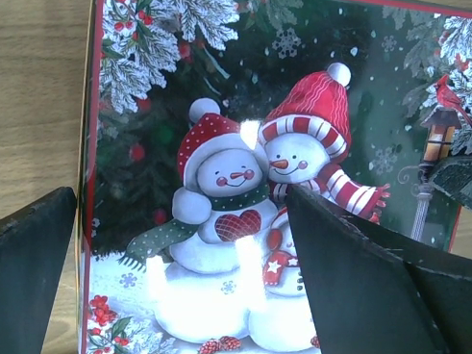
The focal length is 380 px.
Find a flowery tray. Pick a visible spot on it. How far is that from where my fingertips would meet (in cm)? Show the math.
Where the fingertips would meet: pixel (180, 196), depth ≈ 14.9 cm
Flowery tray: pixel (240, 86), depth ≈ 13.4 cm
Ahead = object depth - fingertip depth = 13.4 - 14.9 = -1.5 cm
Right of the fingertips ≈ 2.2 cm
Down from the fingertips ≈ -4.1 cm
Total distance = √(ahead² + right² + down²) = √((-1.5)² + 2.2² + (-4.1)²) = 4.9 cm
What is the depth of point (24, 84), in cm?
18.4
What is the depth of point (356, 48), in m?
0.13
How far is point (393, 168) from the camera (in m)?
0.14
